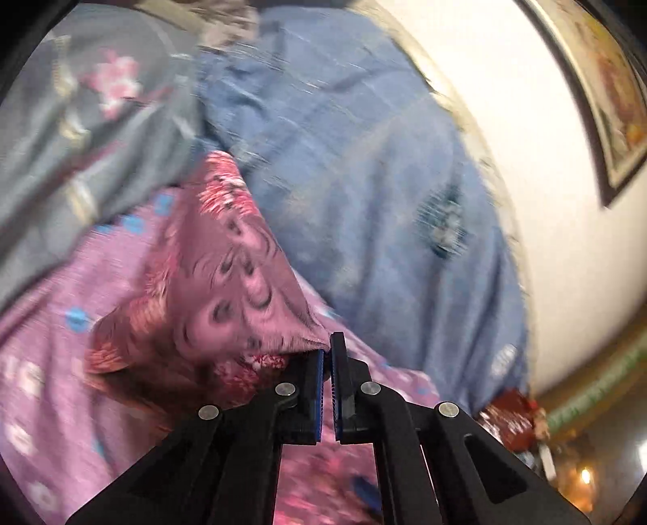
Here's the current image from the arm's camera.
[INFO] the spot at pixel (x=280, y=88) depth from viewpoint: 8 in
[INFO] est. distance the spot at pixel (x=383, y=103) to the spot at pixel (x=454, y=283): 10 in
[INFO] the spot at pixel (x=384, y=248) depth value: 11 in
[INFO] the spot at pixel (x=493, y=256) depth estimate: 13 in
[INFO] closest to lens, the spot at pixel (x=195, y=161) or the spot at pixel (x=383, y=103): the spot at pixel (x=195, y=161)
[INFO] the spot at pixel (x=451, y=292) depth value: 13 in
